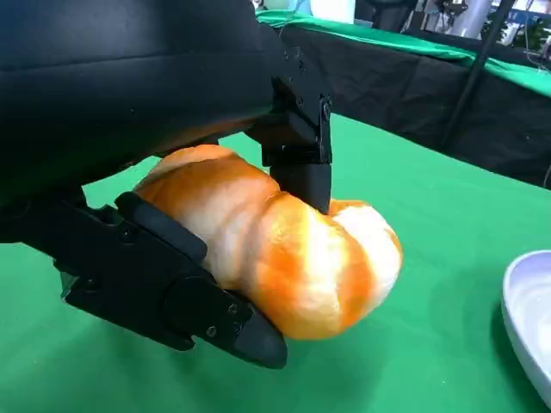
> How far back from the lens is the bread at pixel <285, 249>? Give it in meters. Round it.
0.10
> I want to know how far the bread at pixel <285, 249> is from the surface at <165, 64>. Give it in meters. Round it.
0.06
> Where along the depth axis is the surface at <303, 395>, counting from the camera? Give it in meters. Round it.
0.15
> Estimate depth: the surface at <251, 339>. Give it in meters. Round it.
0.10
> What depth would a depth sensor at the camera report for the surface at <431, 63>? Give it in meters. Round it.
0.79
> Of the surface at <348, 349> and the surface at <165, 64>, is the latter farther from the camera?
no
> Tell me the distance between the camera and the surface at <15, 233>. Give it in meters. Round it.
0.07
